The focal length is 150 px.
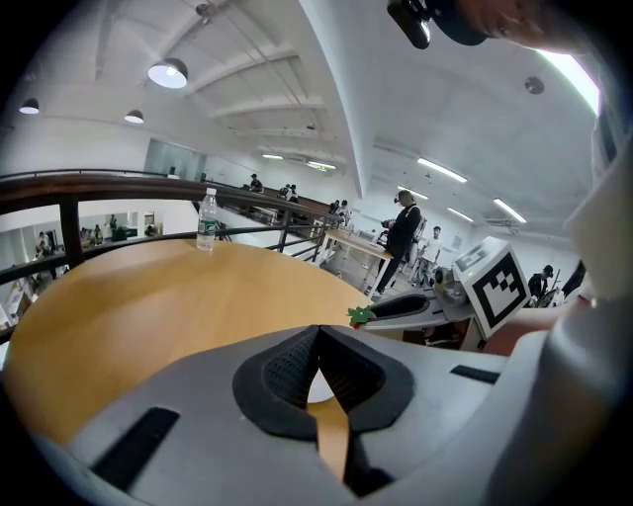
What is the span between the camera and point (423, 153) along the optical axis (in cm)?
312.0

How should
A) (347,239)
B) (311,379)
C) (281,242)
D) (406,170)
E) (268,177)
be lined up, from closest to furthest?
1. (311,379)
2. (281,242)
3. (347,239)
4. (406,170)
5. (268,177)

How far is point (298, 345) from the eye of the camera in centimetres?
7.5

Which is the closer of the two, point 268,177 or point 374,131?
point 374,131

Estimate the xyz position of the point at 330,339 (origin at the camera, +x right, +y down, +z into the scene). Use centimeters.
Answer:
(0.8, 5.4, 8.4)

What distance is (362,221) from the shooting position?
5359 mm

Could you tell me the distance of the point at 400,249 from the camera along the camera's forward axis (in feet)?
6.796

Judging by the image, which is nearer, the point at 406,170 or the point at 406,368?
the point at 406,368

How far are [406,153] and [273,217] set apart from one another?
14.357ft

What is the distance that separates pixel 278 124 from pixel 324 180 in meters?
2.575

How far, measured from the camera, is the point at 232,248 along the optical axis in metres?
0.595

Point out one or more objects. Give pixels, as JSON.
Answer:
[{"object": "railing", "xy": [100, 185]}]

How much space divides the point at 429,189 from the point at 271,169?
6.397 m

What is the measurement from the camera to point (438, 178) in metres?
3.799

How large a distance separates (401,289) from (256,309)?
11.744 ft

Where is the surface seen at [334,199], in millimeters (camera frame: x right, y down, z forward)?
(649, -1982, 5400)

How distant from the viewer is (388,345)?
0.218 ft

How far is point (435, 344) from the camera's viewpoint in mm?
133
